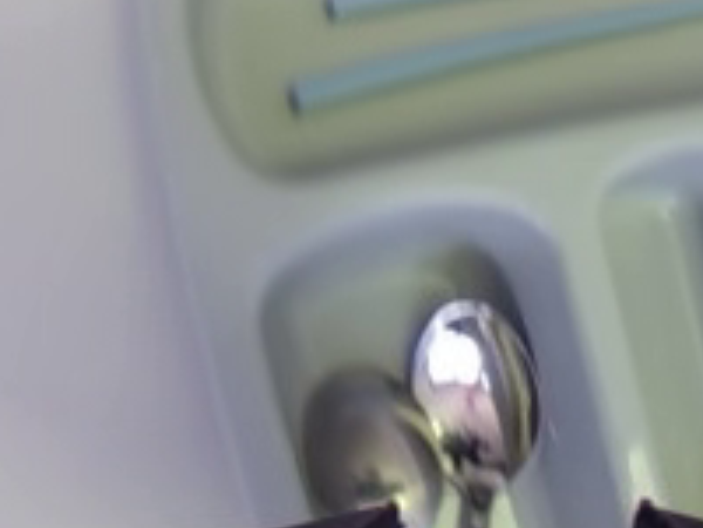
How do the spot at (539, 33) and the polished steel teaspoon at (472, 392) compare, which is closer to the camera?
the polished steel teaspoon at (472, 392)

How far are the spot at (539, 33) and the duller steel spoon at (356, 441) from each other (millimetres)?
108mm

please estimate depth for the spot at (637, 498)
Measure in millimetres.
138mm

